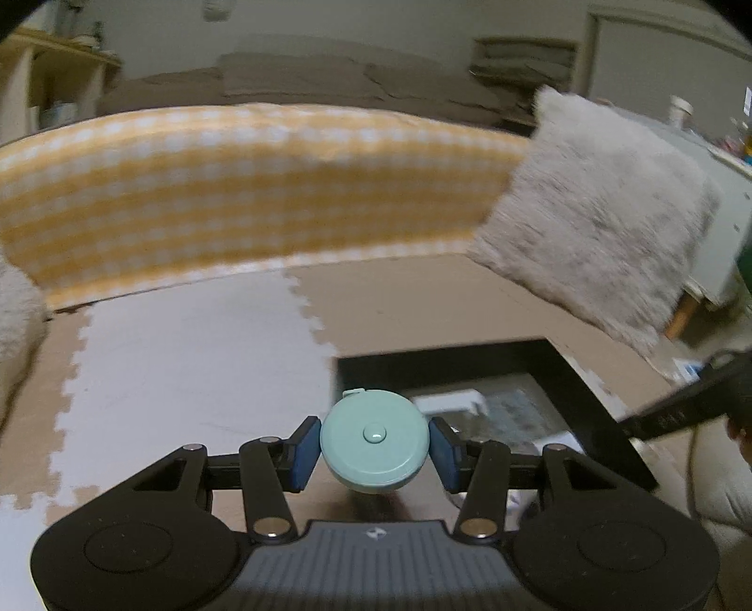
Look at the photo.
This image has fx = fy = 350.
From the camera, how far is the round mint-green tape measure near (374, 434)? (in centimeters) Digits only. 13.4
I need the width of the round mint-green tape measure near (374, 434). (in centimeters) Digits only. 4.3
